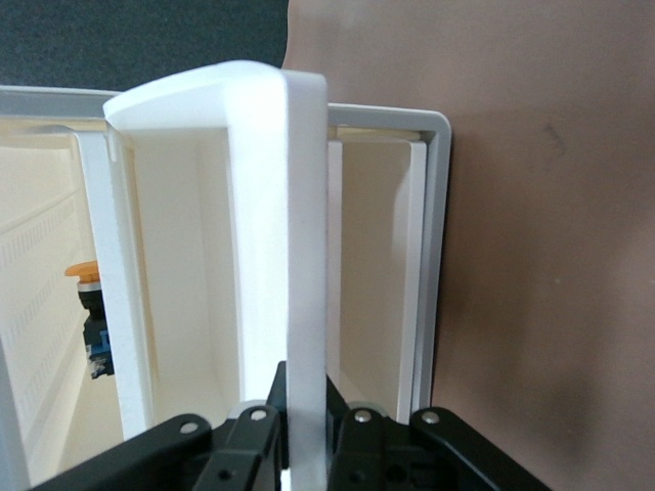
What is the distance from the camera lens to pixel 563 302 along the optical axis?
0.209m

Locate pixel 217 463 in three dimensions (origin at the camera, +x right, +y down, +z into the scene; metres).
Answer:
(-0.026, 0.050, 0.091)

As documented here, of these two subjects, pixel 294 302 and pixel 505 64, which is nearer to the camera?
pixel 294 302

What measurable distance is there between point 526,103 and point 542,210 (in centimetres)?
6.1

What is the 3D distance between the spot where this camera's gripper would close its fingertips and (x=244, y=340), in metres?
0.083

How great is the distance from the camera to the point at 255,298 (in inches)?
7.76

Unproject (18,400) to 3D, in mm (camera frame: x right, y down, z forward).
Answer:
(-191, 92, 241)

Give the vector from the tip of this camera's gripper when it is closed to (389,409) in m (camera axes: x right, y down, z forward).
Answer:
(0.060, 0.073, 0.169)

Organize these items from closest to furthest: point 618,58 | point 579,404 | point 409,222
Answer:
point 618,58, point 579,404, point 409,222

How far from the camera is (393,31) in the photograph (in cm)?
33.4

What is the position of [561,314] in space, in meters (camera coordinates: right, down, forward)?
(0.123, 0.035, 0.211)

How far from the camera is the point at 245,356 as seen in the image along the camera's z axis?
0.245 metres

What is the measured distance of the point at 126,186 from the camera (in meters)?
0.207

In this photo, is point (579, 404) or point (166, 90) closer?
point (166, 90)

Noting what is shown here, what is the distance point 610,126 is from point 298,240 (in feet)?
0.533

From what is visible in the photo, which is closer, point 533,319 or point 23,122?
point 23,122

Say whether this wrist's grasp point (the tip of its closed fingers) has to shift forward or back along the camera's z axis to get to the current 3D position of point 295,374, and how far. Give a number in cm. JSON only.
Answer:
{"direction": "back", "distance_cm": 4.0}

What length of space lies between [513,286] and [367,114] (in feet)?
0.452

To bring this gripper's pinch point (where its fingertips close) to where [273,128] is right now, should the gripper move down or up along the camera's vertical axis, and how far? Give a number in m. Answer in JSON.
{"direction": "up", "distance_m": 0.098}

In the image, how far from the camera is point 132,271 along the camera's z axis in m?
0.216

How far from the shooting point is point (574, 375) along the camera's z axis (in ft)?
0.677

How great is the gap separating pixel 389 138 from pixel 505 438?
210 mm

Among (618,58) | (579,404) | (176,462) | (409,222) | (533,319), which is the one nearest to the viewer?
(176,462)

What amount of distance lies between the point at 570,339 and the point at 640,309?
0.039m

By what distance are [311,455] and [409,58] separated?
298mm

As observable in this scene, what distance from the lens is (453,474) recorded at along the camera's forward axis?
9.4cm

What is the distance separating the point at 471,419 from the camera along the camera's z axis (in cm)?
28.1
